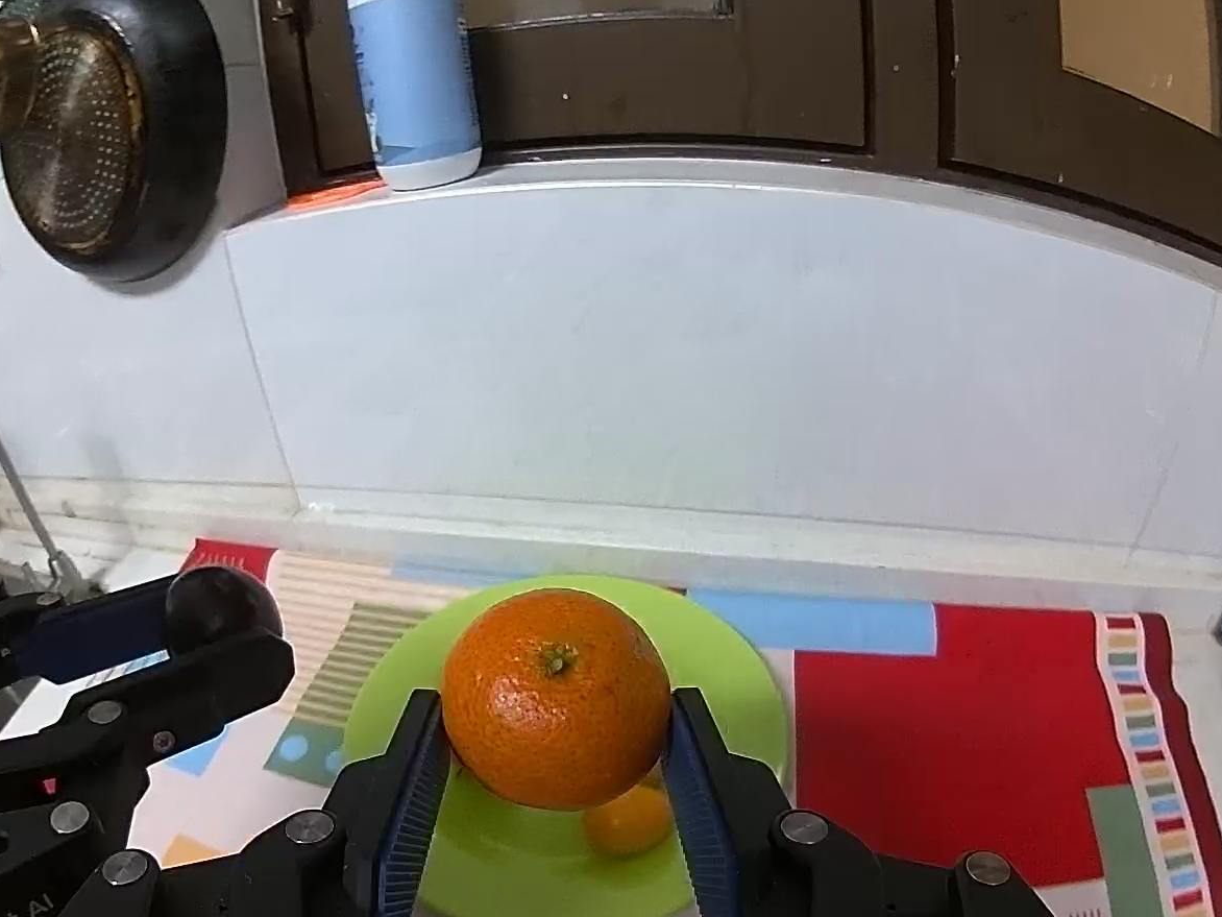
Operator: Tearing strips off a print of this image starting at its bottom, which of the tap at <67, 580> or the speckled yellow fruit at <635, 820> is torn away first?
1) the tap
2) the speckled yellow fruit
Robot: 2) the speckled yellow fruit
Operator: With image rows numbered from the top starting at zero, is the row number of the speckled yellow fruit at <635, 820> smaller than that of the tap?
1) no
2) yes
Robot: 1) no
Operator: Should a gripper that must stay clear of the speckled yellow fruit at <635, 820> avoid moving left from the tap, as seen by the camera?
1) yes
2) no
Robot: 2) no
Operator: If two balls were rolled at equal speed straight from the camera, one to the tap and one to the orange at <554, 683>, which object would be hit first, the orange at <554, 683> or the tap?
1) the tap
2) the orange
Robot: 2) the orange
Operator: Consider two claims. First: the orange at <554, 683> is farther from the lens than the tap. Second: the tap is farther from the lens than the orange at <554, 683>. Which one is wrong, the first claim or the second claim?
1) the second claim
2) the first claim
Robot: 2) the first claim
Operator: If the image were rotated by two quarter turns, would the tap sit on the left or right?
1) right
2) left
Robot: 1) right
